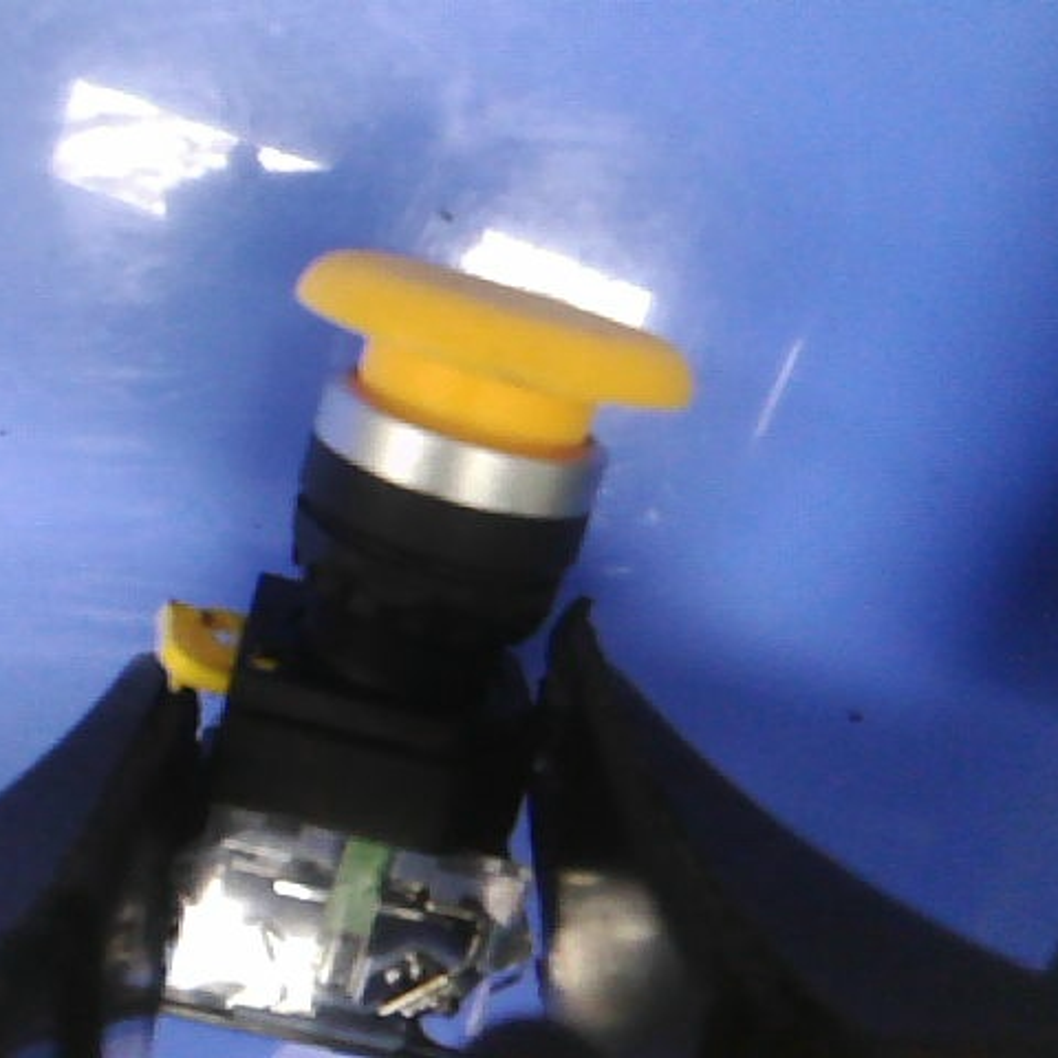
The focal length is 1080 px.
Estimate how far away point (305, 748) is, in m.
0.108
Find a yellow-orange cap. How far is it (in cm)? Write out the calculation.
Position in the image: (481, 362)
Endpoints: (465, 439), (509, 289)
Size in pixels = sqrt((509 - 465)^2 + (439 - 289)^2) = 156 px
Real size ≈ 1.5 cm
Distance = focal length * real size / size in pixels = 1080 * 1.5 / 156 = 10.4 cm
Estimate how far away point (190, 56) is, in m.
0.123
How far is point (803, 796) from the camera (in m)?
0.146
